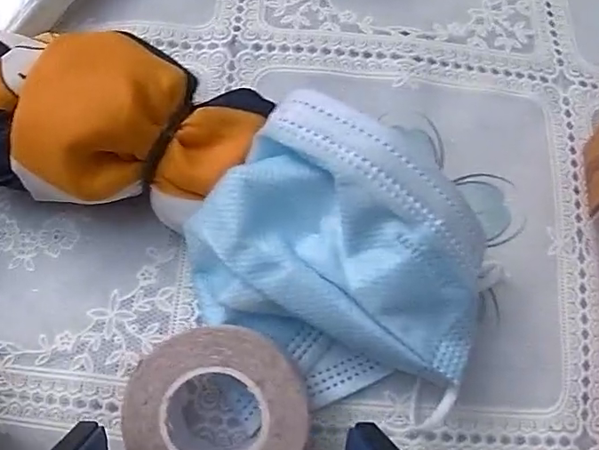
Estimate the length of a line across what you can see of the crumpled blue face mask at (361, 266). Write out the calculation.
Actual size ≈ 8.5 cm
Edges: (233, 168), (470, 350)
Size in the image = √((470 - 233)² + (350 - 168)²) = 299 px
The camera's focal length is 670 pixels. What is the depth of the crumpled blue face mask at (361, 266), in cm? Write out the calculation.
Depth = focal length × actual size / size in the image = 670 × 8.5 / 299 = 19.0 cm
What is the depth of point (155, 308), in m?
0.214
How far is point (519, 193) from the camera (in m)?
0.217
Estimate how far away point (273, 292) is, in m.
0.181
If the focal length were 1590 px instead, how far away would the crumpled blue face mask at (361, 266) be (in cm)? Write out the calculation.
Depth = focal length × actual size / size in the image = 1590 × 8.5 / 299 = 45.2 cm
